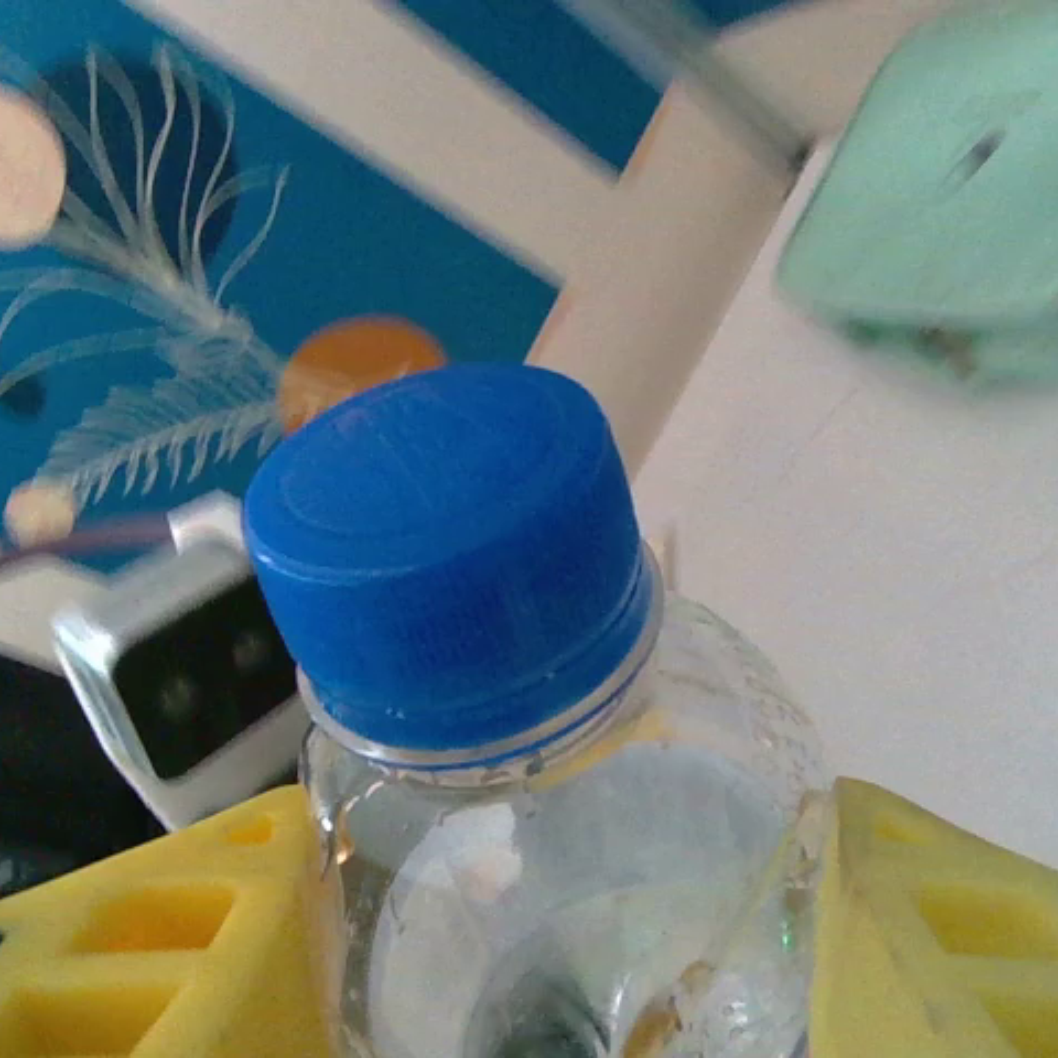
Q: Am I right that the blue cap is wider than 0.02 metres? Yes or no?
A: Yes.
Q: i need the depth for the blue cap
(Unit: m)
A: The blue cap appears at a camera distance of 0.070 metres.
Q: What's the range from the camera to the blue-capped bottle? (Unit: m)
A: The blue-capped bottle is at a depth of 0.077 metres.
